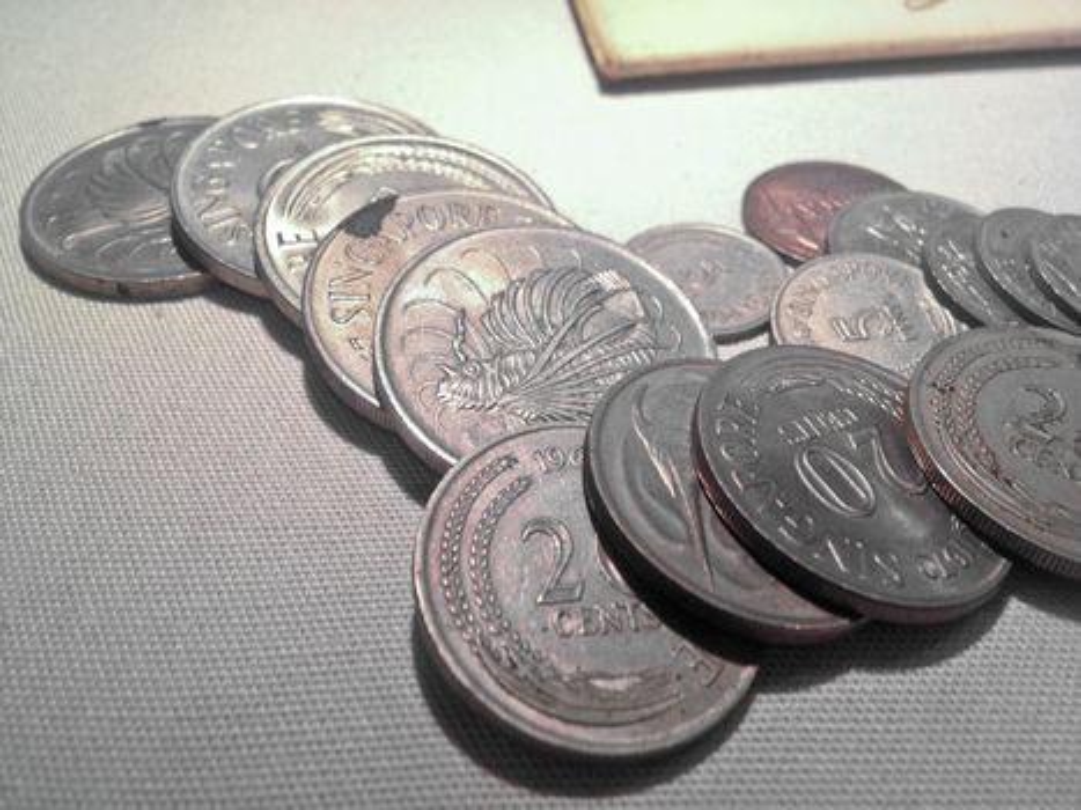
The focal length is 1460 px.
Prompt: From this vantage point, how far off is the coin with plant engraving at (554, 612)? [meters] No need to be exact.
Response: ~0.09m

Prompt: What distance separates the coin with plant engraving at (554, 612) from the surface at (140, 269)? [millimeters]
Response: ~49mm

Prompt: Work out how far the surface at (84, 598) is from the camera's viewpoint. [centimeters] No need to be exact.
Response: ~10cm

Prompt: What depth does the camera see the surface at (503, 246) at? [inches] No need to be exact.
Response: ~5in

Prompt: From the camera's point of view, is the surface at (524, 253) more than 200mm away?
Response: no

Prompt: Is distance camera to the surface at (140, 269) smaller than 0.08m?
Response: no

